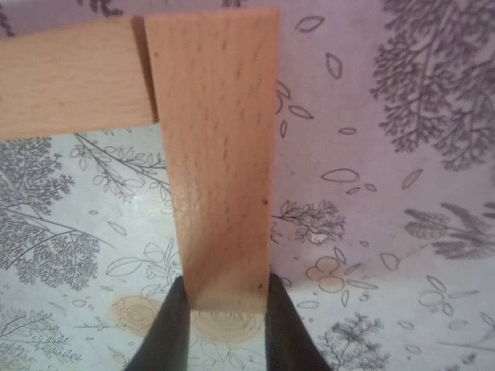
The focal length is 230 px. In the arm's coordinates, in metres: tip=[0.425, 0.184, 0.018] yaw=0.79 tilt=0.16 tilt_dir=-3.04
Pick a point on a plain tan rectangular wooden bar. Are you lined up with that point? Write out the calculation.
Plain tan rectangular wooden bar: at (59, 81)
Spot straight below the gripper: (226, 292)
Offset right in the picture ≈ -0.043 m
Offset up in the picture ≈ 0.077 m
Picture right, in the arm's axes = (cos(yaw), sin(yaw)) = (cos(0.79), sin(0.79)) = (0.704, 0.710)
Picture up, in the arm's axes = (-sin(yaw), cos(yaw)) = (-0.710, 0.704)
Move = offset right × picture right + offset up × picture up = -0.043 × (0.704, 0.710) + 0.077 × (-0.710, 0.704) = (-0.085, 0.024) m
Goal = tip + move = (0.425, 0.184) + (-0.085, 0.024) = (0.340, 0.208) m
Distance to move = √((-0.085)² + 0.024²) = 0.088 m
Lined up (within 0.02 m)? 0.088 ≥ 0.02, so no
